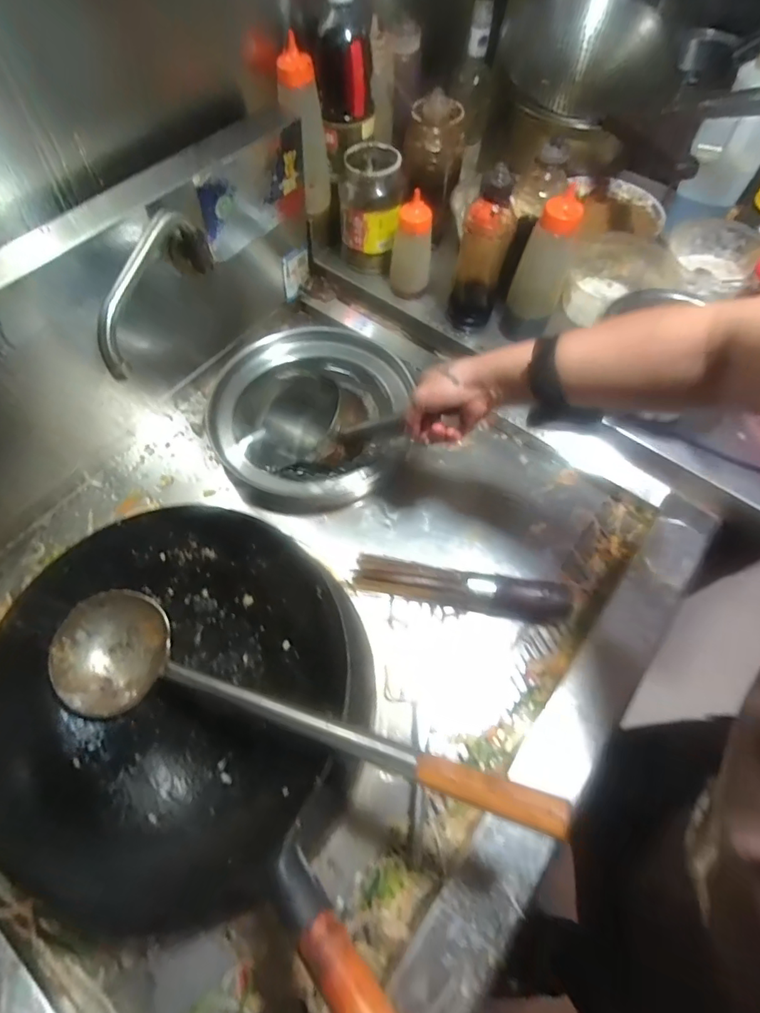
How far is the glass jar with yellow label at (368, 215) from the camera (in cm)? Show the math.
Edges: (380, 141), (357, 268)
Real size ≈ 20.9 cm
Apparent size = √((380 - 357)² + (268 - 141)²) = 129 px
Focal length ≈ 500 px
Distance = focal length × real size / apparent size = 500 × 20.9 / 129 = 81.0 cm
